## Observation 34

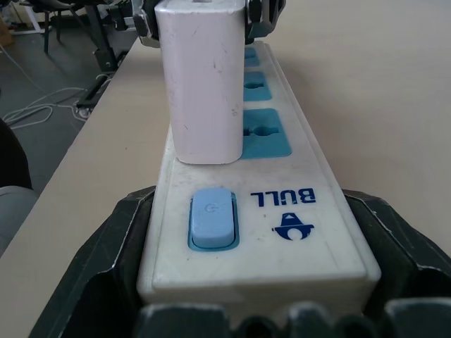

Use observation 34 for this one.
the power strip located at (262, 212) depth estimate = 7 cm
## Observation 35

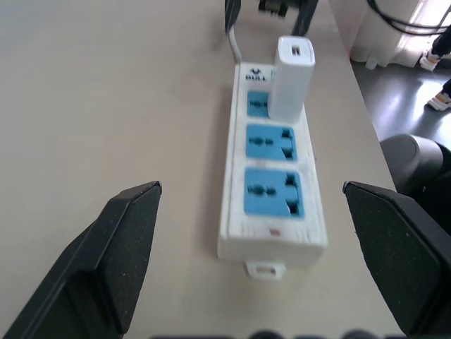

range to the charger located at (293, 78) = 17 cm
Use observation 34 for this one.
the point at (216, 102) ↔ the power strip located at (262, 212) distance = 3 cm
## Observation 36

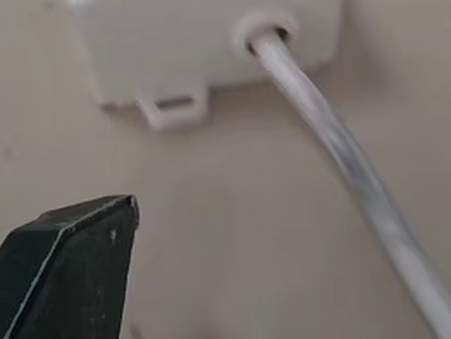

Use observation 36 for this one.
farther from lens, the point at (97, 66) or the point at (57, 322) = the point at (97, 66)
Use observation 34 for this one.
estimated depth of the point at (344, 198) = 8 cm
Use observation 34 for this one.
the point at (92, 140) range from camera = 17 cm
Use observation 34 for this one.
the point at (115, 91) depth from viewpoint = 23 cm
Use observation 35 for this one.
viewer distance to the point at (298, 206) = 15 cm
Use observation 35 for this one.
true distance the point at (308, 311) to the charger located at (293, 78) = 13 cm
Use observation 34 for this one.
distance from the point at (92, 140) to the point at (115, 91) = 7 cm
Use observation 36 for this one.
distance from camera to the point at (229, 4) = 14 cm
